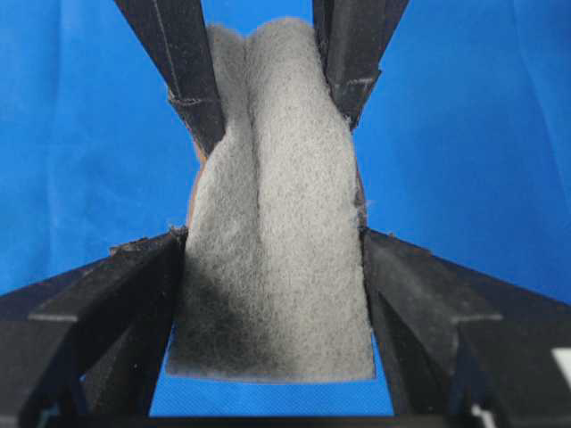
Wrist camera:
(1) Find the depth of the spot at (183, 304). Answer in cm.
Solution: About 15.1 centimetres from the camera.
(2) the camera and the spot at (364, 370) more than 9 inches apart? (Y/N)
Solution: N
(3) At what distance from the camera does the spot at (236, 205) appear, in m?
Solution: The depth is 0.154 metres.
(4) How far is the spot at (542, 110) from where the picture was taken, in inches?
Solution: About 13.5 inches from the camera.
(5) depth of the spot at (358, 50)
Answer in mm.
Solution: That's 124 millimetres.
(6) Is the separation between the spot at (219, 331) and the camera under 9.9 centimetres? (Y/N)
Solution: N
